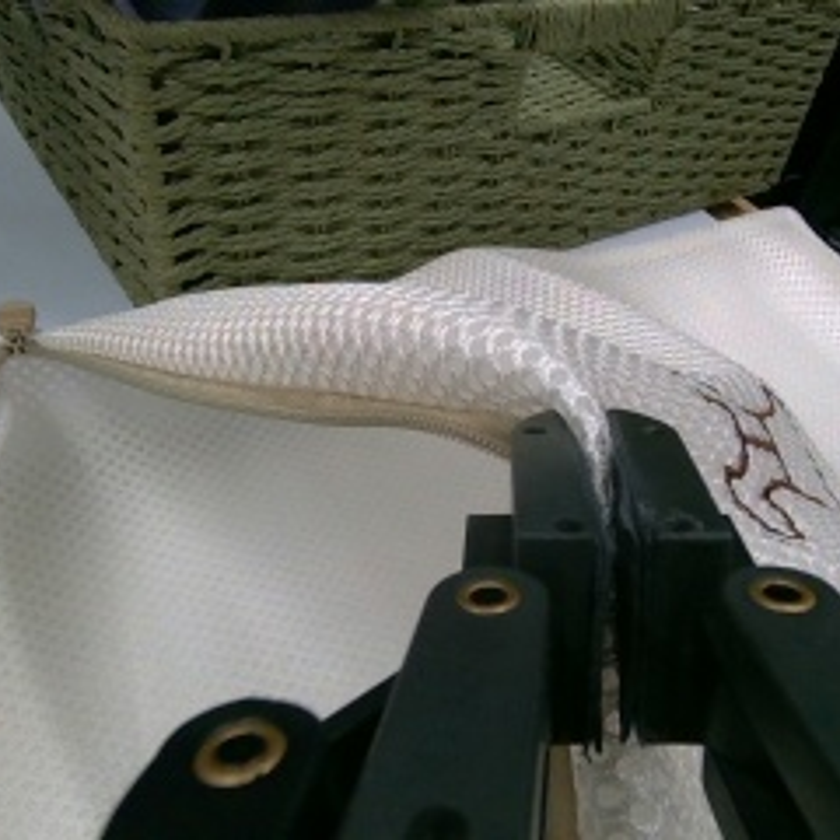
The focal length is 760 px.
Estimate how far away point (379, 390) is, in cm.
14.7
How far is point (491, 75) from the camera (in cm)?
28.3
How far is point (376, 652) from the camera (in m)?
0.221
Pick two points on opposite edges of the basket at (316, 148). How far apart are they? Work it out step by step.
Actual size ~ 39.0 cm
Edge pixels: (36, 152), (785, 152)
Apparent size = 785 - 36 = 749 px
